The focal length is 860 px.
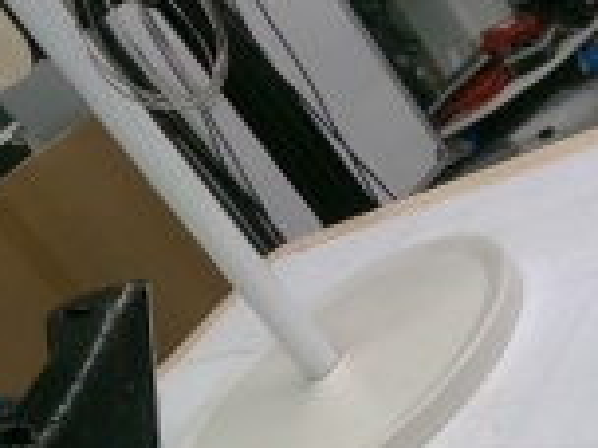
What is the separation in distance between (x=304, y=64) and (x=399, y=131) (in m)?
0.395

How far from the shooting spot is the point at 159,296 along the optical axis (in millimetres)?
2181

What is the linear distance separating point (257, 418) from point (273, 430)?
26 millimetres

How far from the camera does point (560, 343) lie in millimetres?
322

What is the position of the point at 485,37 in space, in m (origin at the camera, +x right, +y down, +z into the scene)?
(0.669, -0.661, 3.126)

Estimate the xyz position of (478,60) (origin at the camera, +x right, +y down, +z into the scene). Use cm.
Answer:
(64.3, -57.8, 312.7)

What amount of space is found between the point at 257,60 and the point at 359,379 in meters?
1.307

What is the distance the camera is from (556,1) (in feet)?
10.552

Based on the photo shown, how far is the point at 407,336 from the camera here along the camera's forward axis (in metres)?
0.392

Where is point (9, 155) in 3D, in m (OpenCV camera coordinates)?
(-0.761, -0.177, 2.288)

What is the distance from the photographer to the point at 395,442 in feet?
1.057

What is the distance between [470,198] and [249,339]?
17.7 cm

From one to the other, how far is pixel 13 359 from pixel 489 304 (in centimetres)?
175.7

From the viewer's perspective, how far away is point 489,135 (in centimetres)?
309.0

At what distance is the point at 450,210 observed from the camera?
0.538 metres

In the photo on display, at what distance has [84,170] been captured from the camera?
2161 mm

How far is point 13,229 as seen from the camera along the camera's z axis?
2.022m
